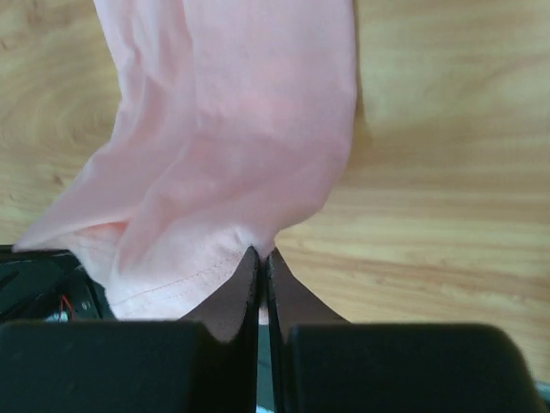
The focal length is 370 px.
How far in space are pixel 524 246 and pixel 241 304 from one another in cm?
17.8

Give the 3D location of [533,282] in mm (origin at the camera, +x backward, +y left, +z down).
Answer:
(-202, -141, 42)

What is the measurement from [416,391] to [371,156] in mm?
200

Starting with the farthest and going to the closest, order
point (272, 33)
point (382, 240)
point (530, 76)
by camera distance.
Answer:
1. point (382, 240)
2. point (272, 33)
3. point (530, 76)

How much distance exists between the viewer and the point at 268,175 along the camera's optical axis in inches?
9.07

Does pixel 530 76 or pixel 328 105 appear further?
pixel 328 105

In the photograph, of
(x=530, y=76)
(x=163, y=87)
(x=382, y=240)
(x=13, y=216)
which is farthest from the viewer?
(x=13, y=216)

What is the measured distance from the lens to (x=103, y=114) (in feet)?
1.063

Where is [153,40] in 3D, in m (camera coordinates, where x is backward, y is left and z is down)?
(-0.254, 0.084, -0.115)

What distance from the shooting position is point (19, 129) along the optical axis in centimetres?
40.5

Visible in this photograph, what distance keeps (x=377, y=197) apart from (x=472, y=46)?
93 mm

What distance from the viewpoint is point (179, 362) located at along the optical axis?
3.1 centimetres

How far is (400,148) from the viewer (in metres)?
0.209

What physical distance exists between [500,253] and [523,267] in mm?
13

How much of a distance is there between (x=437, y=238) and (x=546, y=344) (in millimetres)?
85

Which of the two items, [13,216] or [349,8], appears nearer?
[349,8]

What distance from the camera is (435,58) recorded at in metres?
0.184

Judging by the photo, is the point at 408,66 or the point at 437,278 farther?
the point at 437,278

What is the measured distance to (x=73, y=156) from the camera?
37.3 cm

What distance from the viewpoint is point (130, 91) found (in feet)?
0.918

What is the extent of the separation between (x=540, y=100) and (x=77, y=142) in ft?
1.216

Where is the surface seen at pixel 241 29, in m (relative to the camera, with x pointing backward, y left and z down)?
(-0.221, 0.020, -0.107)

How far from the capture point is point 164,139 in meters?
0.273
